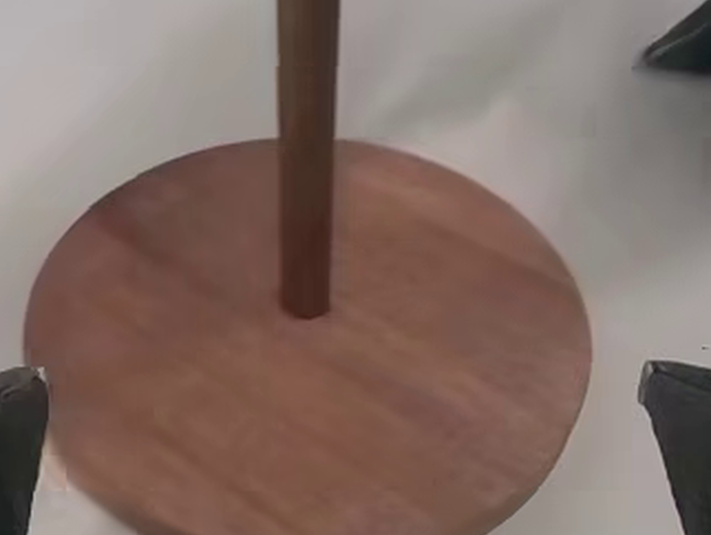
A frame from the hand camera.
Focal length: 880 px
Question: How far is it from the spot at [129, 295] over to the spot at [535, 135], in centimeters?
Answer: 14.3 cm

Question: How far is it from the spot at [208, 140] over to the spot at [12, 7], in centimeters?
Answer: 12.7 cm

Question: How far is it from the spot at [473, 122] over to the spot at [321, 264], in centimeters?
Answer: 10.7 cm

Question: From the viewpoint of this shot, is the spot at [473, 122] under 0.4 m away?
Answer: yes

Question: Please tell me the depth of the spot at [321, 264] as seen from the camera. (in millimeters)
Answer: 207 mm

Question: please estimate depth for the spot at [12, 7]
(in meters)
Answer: 0.342 m

